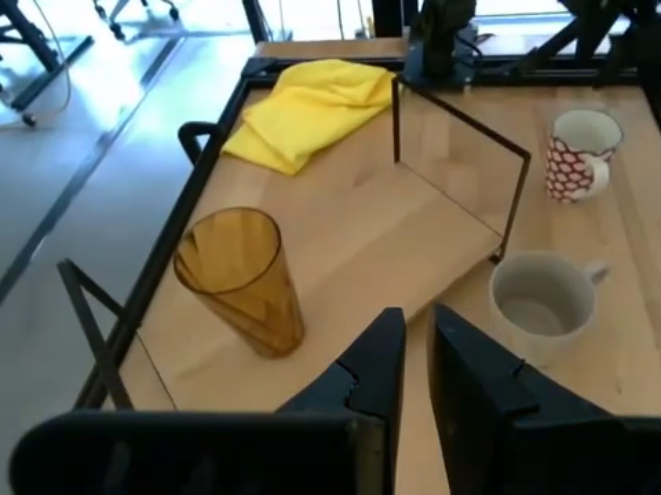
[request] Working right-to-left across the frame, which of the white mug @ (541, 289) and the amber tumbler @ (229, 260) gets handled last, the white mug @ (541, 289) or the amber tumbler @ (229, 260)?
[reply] the amber tumbler
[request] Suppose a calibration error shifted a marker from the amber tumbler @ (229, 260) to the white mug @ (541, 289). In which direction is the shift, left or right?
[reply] right
